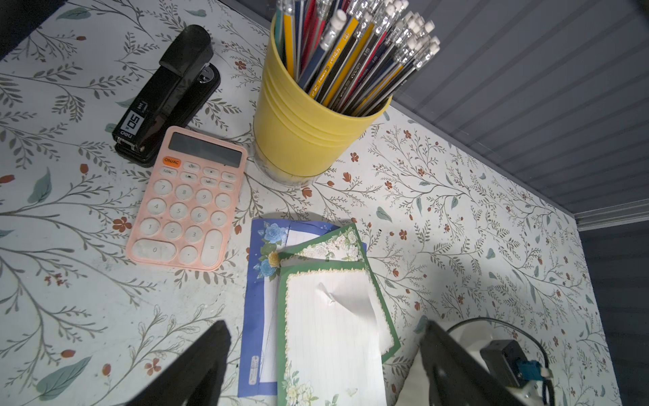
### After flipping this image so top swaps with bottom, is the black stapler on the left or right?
left

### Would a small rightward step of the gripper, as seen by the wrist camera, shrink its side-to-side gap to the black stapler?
no

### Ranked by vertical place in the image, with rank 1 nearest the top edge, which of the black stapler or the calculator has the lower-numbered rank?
the black stapler

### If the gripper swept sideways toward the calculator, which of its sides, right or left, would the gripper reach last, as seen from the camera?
left

